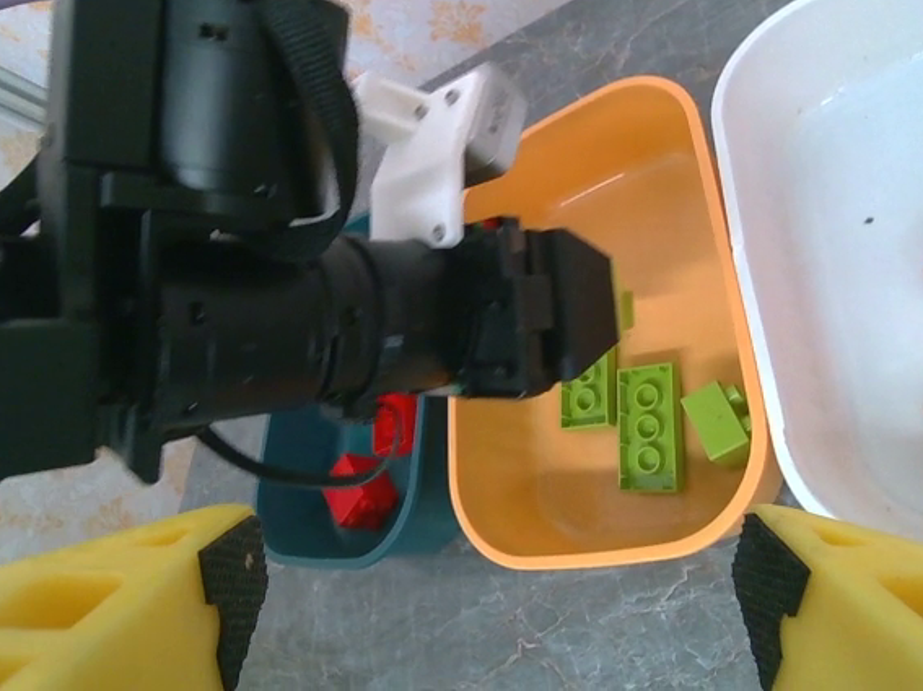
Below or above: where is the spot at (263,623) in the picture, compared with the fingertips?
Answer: below
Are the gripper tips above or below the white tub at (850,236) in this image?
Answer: below
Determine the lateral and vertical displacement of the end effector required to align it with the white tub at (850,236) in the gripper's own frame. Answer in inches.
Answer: right by 6.6 inches and down by 1.3 inches
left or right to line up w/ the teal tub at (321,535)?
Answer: left
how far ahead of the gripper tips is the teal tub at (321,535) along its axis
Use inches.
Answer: approx. 10.3 inches
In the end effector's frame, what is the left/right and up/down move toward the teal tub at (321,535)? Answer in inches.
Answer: left by 4.9 inches and down by 10.9 inches
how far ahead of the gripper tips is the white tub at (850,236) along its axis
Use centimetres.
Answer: approx. 21.4 centimetres
